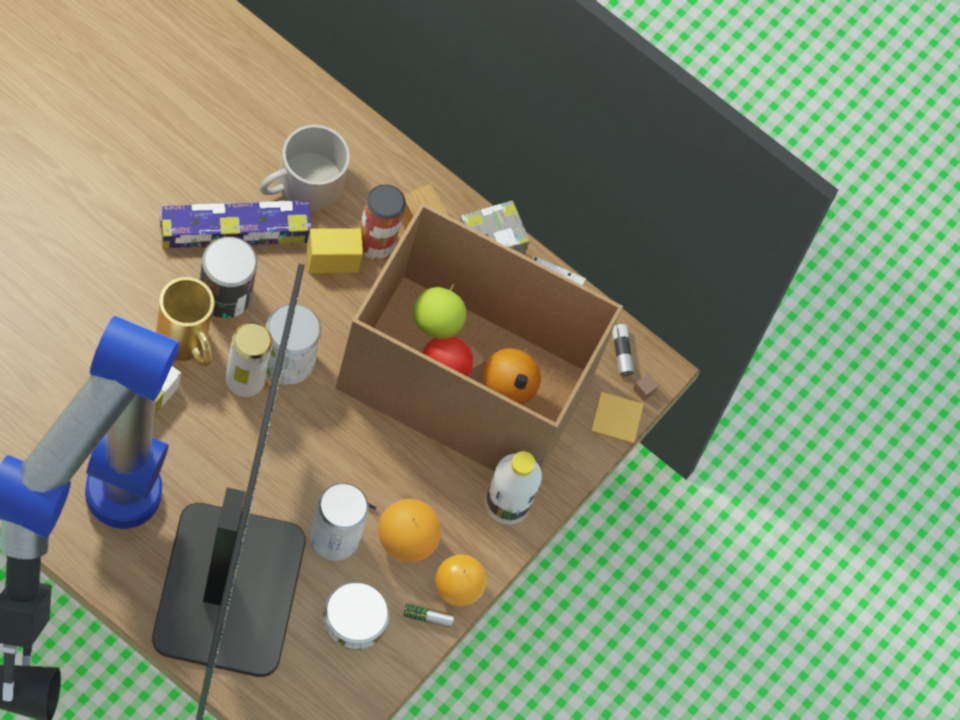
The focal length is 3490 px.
<question>For the surface at 873,386 and the monitor at 255,576, which is farther from the camera?</question>
<answer>surface at 873,386</answer>
<question>what is distance of the box at 334,250 to the camera
I need it in metres. Number only.</question>
<answer>4.75</answer>
<question>Along the viewing direction, how far away is the can at 229,275 (metres)? Number only.</question>
<answer>4.66</answer>
<question>Kindly provide the distance between the box at 334,250 and the surface at 158,316. I need it in metres. Number only.</question>
<answer>0.27</answer>
